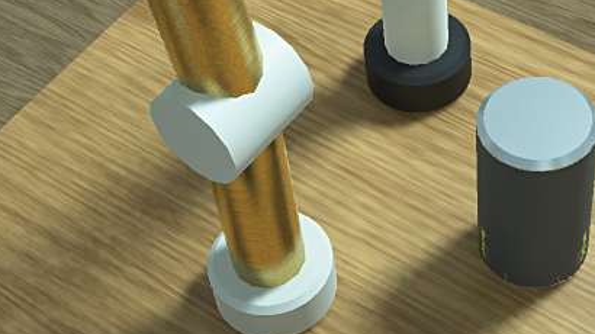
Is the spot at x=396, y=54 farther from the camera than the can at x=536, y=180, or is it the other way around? The spot at x=396, y=54.
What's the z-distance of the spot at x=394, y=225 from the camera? 81.7 cm.
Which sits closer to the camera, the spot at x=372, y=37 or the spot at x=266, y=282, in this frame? The spot at x=266, y=282.
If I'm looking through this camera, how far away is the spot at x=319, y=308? 77.0 cm.
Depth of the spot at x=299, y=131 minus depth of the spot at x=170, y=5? 28.5 cm.
